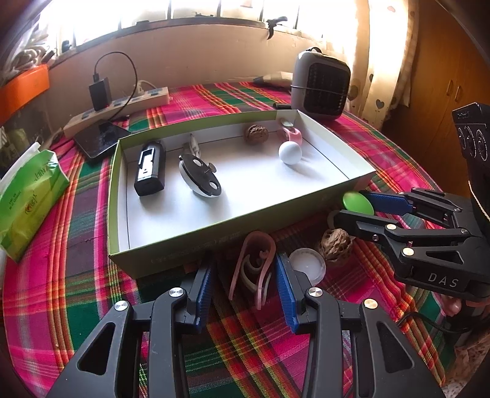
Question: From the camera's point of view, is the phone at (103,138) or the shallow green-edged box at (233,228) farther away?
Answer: The phone sits farther back.

